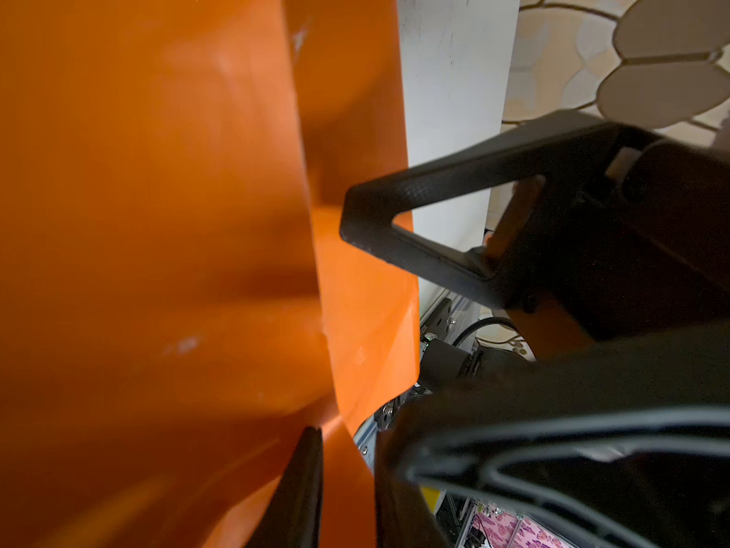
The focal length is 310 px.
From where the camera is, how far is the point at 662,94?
0.407 m

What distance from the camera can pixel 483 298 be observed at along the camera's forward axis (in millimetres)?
131

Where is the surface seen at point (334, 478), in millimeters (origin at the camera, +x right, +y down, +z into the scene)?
(-10, 63, 100)

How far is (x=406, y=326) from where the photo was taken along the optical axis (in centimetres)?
17.6

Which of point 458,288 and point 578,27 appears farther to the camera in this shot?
point 578,27

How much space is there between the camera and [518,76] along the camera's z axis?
1.594 feet

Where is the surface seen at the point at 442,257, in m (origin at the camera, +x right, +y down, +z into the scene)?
(0.030, -0.006, 0.120)

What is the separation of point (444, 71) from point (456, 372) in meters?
0.309

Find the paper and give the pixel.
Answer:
[104,238]

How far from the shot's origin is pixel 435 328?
440 millimetres

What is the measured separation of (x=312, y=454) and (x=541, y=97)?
0.577 m

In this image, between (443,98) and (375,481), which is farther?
(443,98)

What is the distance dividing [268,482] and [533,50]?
1.947ft

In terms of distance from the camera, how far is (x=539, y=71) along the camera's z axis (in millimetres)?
470

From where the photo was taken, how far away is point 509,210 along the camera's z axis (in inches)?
4.75

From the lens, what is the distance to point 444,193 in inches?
3.96

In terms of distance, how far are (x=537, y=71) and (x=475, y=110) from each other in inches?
7.68

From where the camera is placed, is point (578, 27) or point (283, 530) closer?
point (283, 530)
